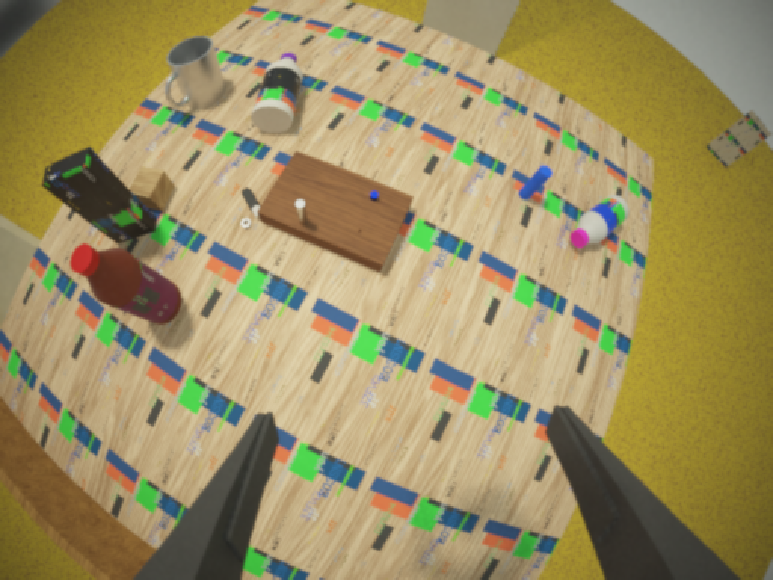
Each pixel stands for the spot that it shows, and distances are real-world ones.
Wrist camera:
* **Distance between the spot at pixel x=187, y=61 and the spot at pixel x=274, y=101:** 22.3cm
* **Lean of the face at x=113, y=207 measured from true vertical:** 0°
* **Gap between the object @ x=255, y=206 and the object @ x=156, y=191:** 12.2cm
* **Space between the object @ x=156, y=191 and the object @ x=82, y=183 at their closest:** 1.0cm
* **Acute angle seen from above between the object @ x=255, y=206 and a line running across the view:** 56°
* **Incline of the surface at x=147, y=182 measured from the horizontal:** 1°
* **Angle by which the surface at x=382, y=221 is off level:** 0°
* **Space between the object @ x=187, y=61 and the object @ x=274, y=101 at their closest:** 8.1cm
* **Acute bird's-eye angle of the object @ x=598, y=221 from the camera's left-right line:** 33°
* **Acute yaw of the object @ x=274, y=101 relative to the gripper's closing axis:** 88°
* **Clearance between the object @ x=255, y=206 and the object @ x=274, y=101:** 11.0cm
